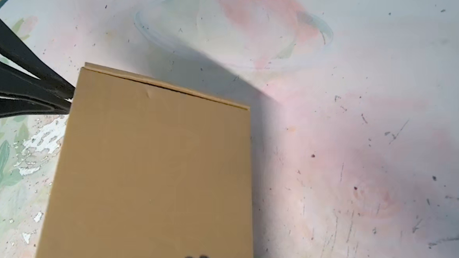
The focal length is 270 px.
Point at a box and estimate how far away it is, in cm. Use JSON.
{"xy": [151, 194], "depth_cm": 19.7}
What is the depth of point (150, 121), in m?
0.214
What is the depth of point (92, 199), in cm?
18.0
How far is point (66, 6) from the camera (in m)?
0.471
